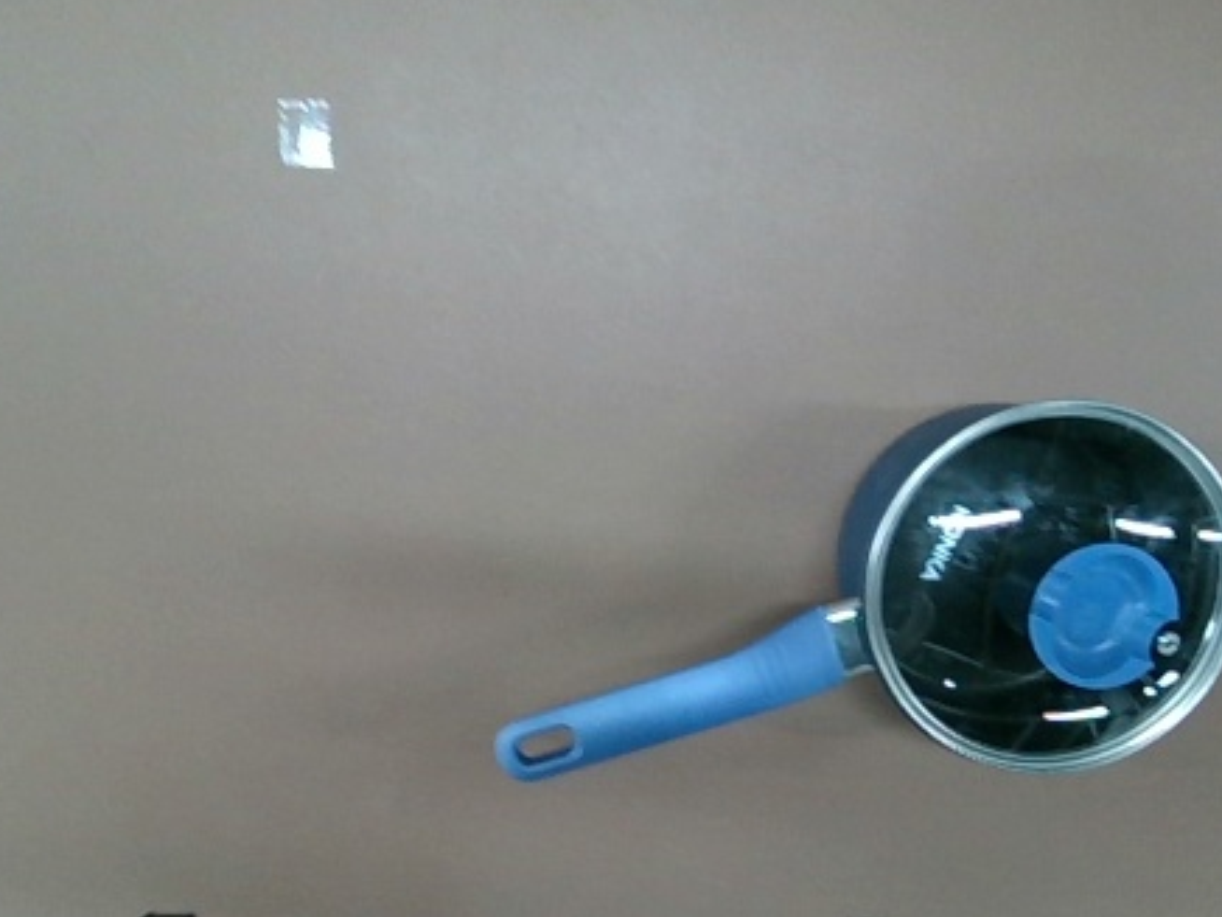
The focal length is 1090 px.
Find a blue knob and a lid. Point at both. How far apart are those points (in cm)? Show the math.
Blue knob: pixel (1100, 612), depth ~ 44.2 cm
Lid: pixel (1055, 573), depth ~ 43.8 cm
Offset across the image ~ 2.6 cm
Depth offset = 44.2 - 43.8 = 0.4 cm
Straight-line distance = sqrt(offset across the image**2 + depth offset**2) = sqrt(2.6**2 + 0.4**2) = 2.6 cm
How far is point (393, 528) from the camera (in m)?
0.567
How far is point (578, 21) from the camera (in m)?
0.524
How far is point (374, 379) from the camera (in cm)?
55.4
